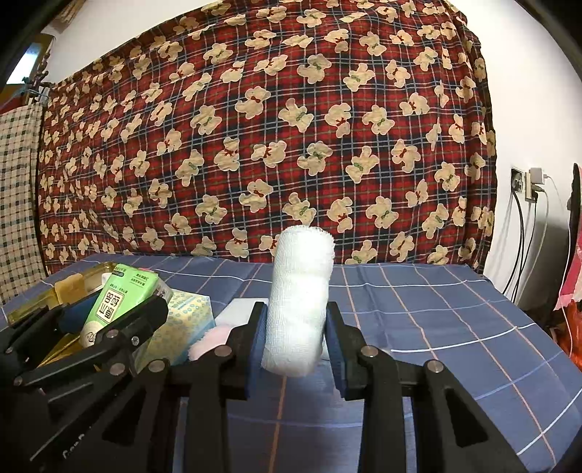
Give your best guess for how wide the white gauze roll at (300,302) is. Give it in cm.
3.0
